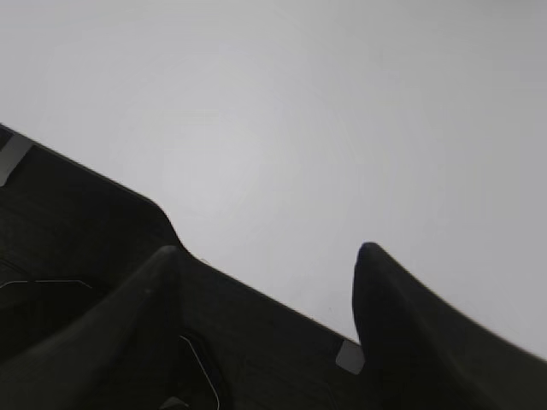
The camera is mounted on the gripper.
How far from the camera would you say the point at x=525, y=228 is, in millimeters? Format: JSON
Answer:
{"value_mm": 322}
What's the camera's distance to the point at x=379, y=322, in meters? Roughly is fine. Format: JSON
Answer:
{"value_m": 0.10}
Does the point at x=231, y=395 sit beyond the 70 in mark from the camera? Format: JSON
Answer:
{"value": false}
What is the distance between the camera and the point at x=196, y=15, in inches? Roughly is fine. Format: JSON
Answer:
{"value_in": 15}
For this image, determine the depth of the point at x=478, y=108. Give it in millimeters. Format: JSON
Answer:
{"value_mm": 359}
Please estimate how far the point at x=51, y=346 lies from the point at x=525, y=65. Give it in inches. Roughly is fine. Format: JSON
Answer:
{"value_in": 17}
